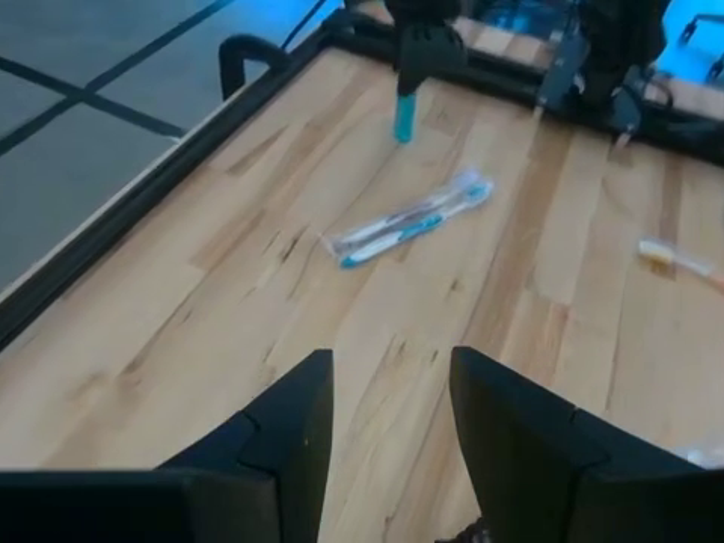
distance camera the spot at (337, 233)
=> 18.9 inches.
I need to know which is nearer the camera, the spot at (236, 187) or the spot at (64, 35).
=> The spot at (236, 187).
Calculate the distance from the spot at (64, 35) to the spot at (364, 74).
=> 95.2 inches.
